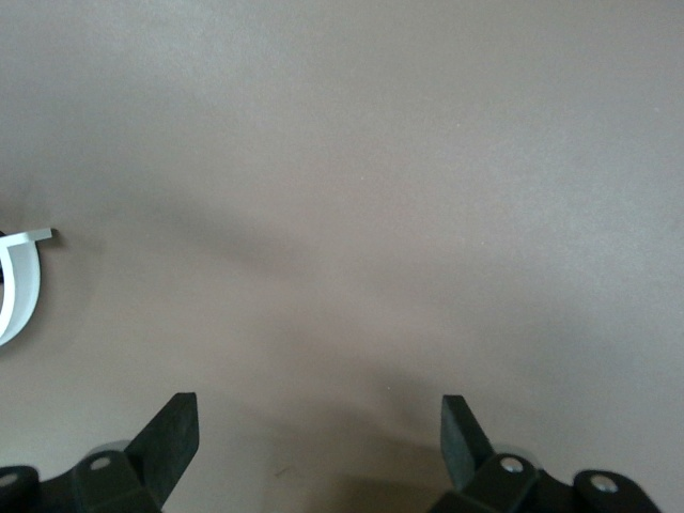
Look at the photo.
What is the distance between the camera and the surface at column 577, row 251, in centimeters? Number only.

30.3

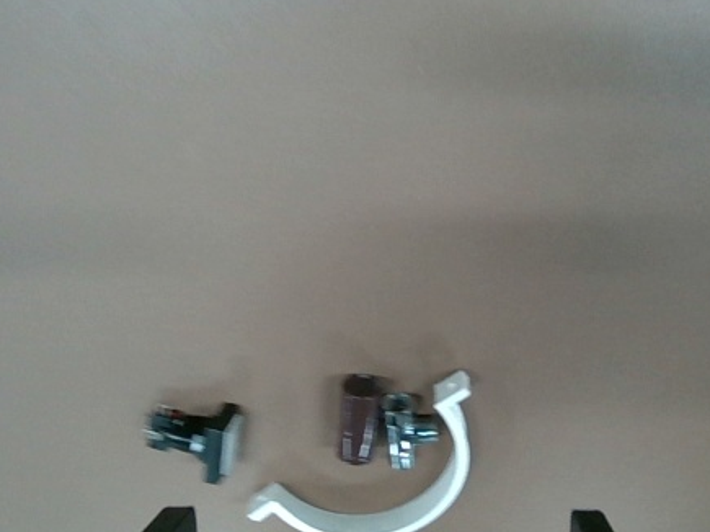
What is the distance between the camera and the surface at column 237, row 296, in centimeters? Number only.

43.2

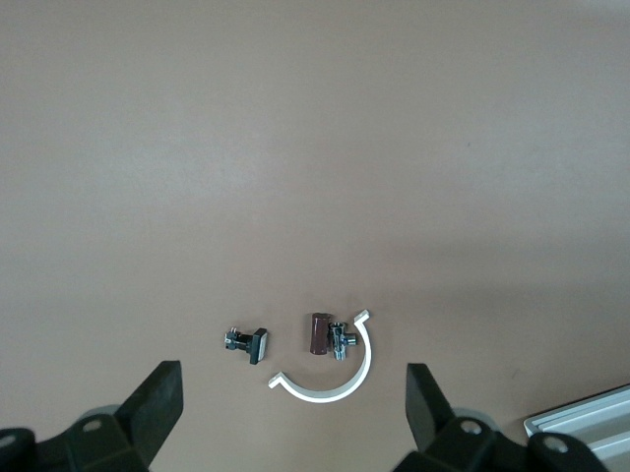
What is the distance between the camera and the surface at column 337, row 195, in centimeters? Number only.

59.7

